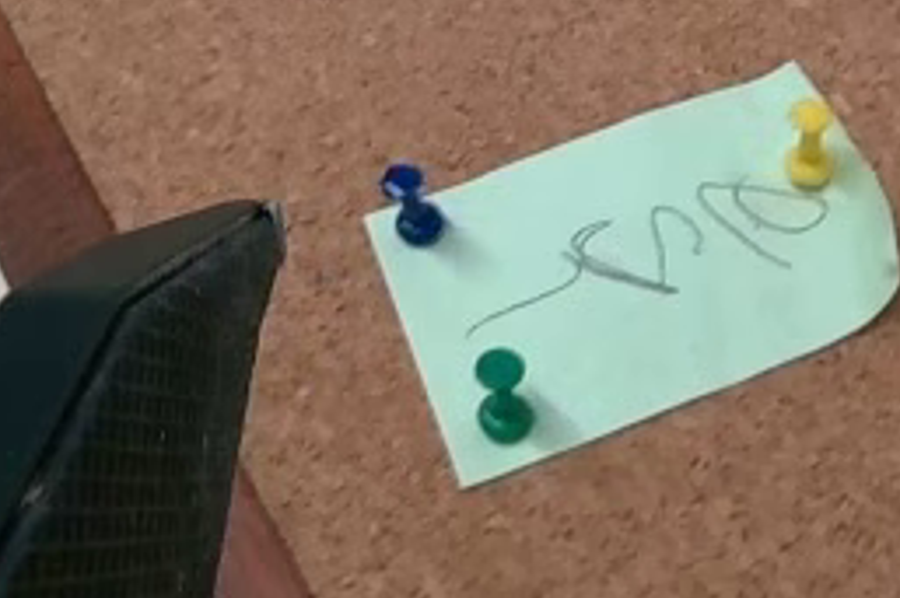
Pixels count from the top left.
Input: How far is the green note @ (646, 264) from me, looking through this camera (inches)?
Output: 8.1 inches
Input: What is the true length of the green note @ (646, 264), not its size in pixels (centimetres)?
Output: 7.5 centimetres
